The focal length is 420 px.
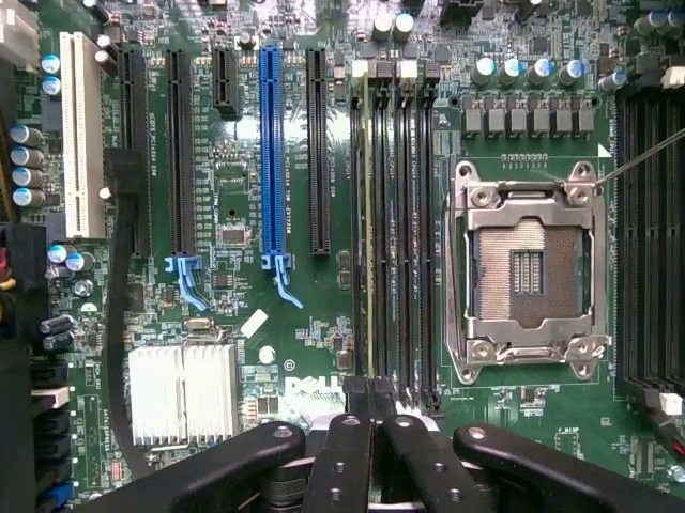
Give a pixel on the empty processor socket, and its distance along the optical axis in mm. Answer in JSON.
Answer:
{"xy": [530, 273], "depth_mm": 196}

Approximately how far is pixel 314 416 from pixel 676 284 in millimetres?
183

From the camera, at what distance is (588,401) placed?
0.20 metres

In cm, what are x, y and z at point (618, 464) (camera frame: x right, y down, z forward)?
(13.4, 9.8, 20.2)

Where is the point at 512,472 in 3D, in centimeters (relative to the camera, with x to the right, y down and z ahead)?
(3.7, 4.6, 9.0)

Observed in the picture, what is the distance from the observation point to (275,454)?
92mm

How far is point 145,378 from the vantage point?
0.596ft

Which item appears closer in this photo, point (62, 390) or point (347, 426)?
point (347, 426)

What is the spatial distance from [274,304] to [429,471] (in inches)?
4.82

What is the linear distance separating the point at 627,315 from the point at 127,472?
0.24m

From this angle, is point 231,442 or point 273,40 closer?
point 231,442

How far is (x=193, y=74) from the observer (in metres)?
0.19

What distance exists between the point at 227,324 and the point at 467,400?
4.62 inches

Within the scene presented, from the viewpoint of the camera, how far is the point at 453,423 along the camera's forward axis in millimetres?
198

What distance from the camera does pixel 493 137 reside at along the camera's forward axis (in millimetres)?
195

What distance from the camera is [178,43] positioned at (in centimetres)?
19.0

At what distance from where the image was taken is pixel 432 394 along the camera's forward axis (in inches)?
7.55
